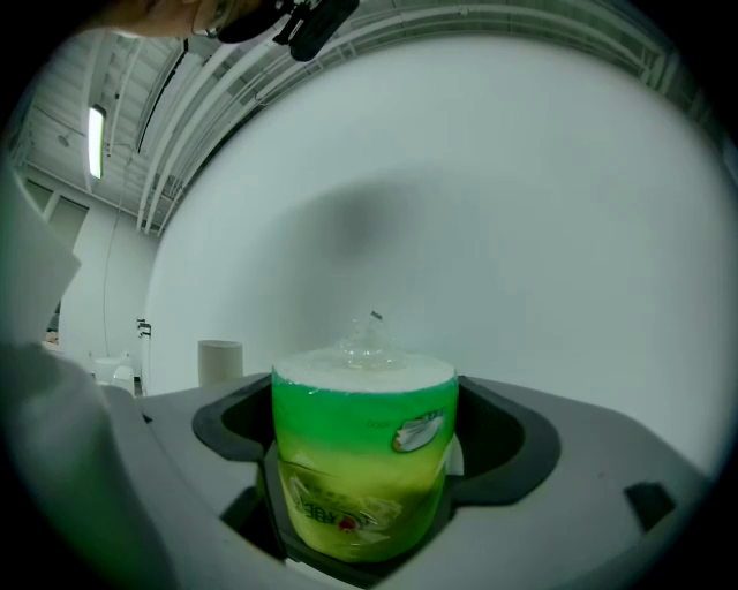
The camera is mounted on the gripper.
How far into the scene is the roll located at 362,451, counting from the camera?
It's roughly 4.8 centimetres from the lens.
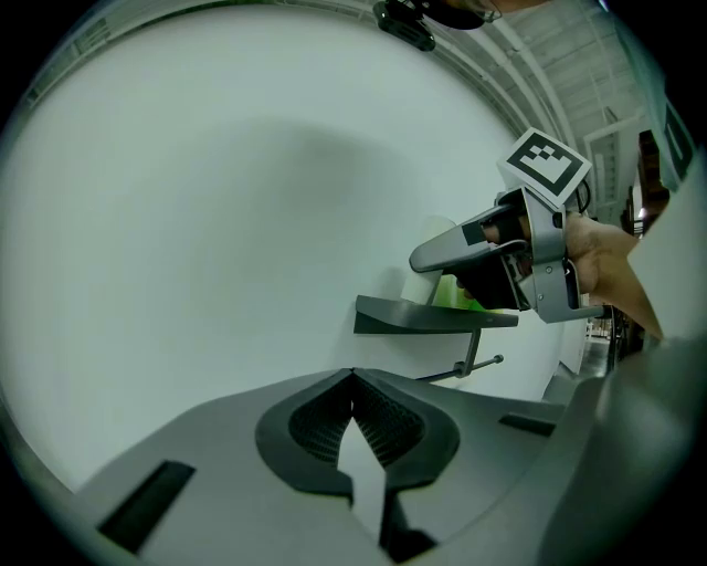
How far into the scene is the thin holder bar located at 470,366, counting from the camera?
It's roughly 18.5 centimetres from the lens.
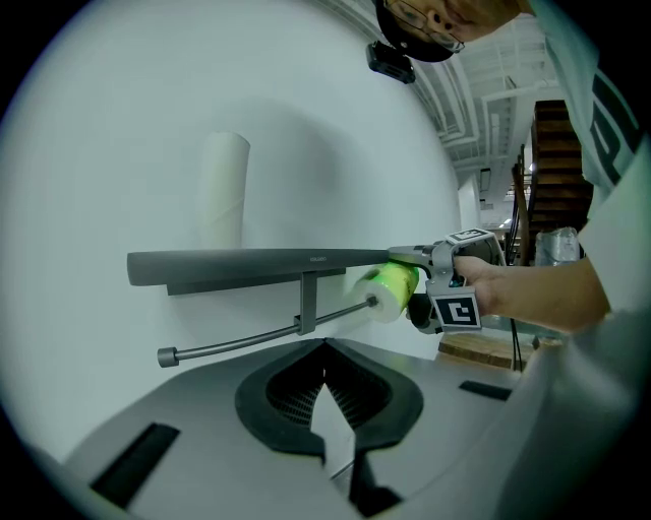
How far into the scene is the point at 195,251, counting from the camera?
It's roughly 8.0 centimetres from the lens.
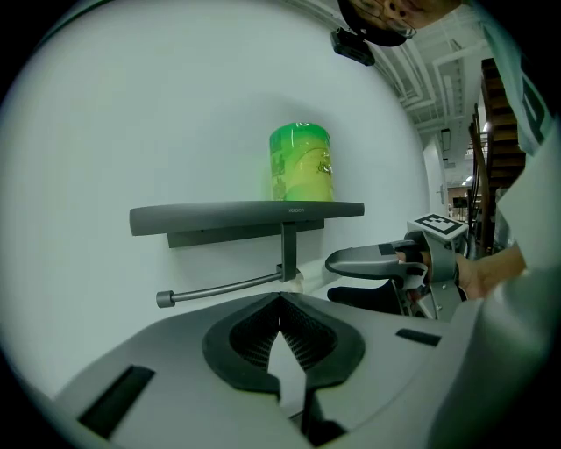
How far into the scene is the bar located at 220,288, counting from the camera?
It's roughly 11.9 centimetres from the lens.
